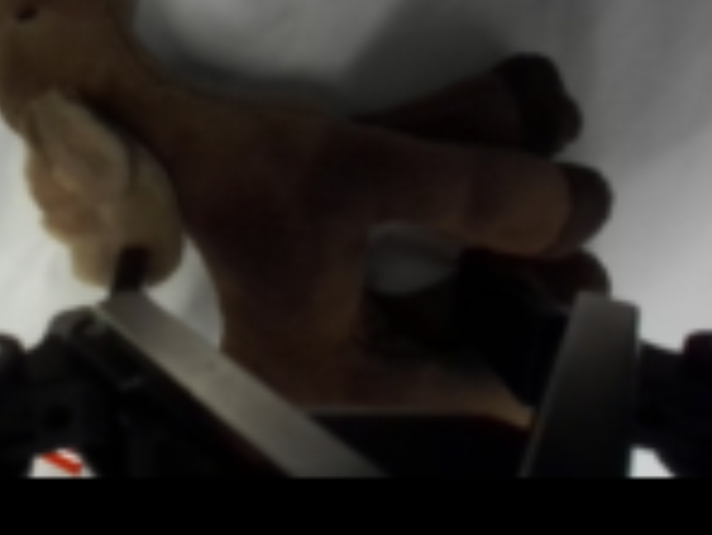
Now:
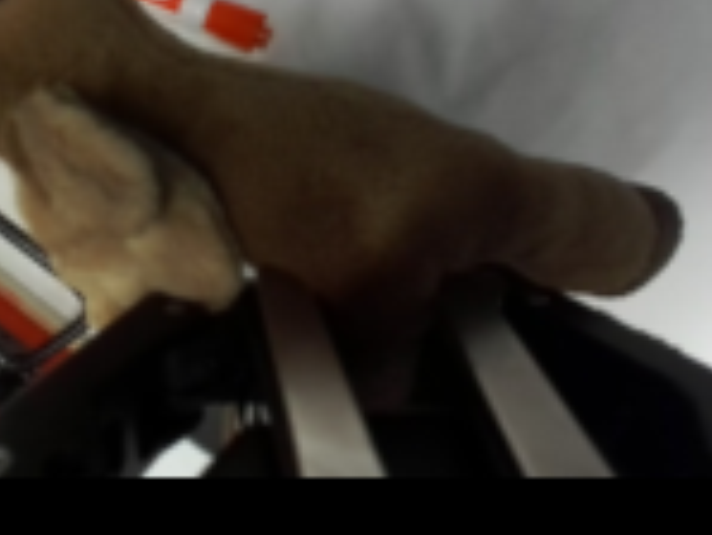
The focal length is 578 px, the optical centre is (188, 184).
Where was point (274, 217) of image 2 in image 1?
moved
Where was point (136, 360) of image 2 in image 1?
on the gripper
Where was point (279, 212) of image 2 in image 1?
moved
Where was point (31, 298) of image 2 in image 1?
out of view
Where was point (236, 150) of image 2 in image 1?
moved
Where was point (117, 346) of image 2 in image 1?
on the gripper
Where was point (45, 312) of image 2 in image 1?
out of view
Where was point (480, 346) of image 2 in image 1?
on the gripper
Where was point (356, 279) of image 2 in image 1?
moved
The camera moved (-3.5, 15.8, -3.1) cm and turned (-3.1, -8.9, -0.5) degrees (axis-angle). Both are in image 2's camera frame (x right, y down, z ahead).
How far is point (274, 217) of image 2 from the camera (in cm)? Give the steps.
Match in image 1: it moved, so can't triangulate
Depth by eye: about 11.4 cm
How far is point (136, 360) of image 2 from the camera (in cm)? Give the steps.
Match in image 1: it moves with the camera, so can't triangulate
Depth by eye: about 10.0 cm
